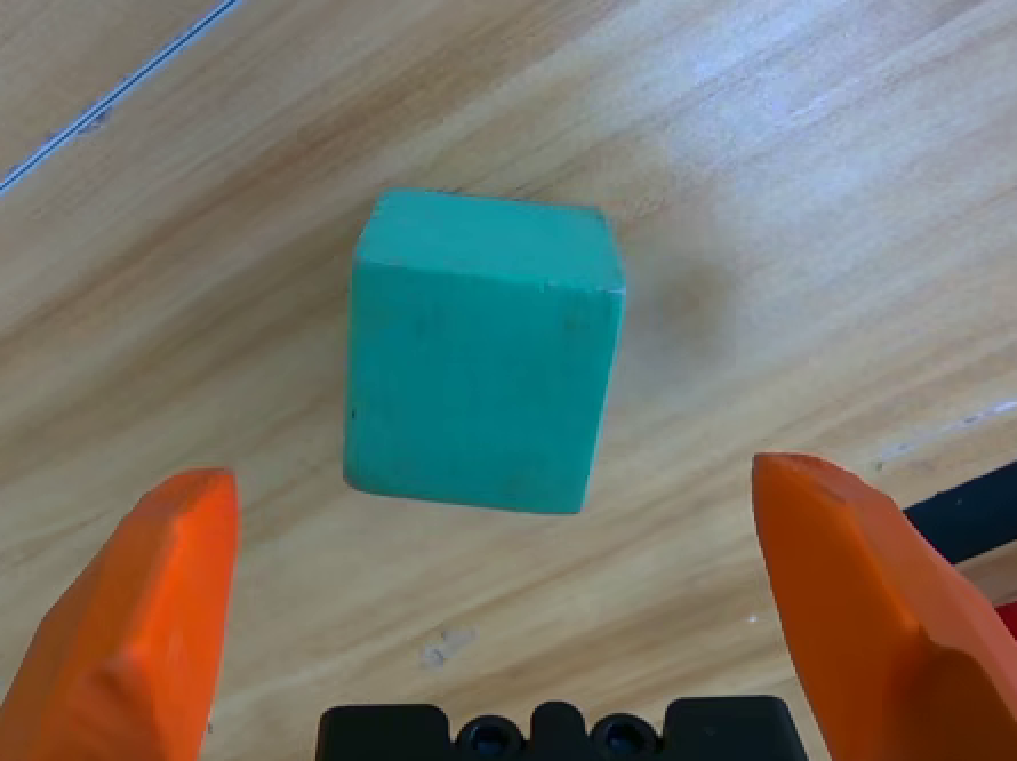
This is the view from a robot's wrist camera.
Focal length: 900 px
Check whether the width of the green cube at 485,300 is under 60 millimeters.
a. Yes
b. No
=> a.
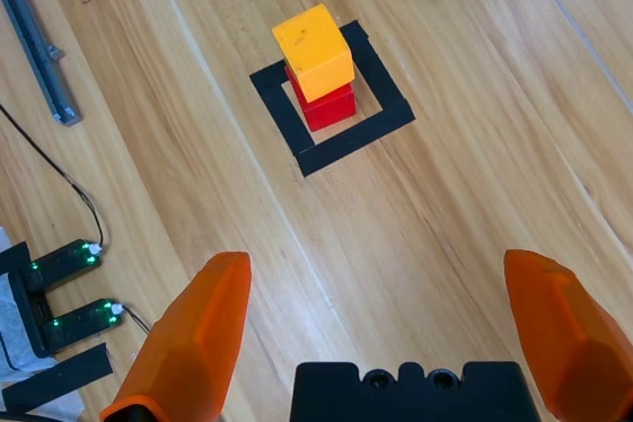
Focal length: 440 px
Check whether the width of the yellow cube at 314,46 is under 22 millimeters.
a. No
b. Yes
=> a.
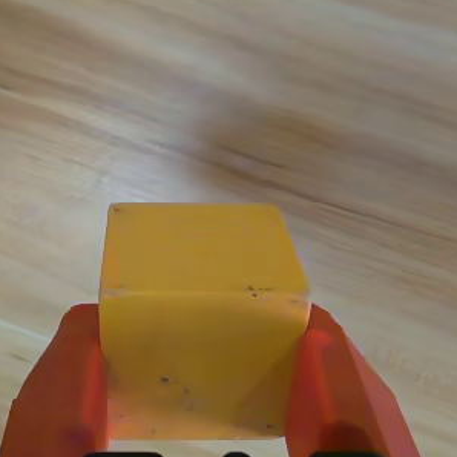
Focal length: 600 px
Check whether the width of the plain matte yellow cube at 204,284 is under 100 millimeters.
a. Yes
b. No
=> a.
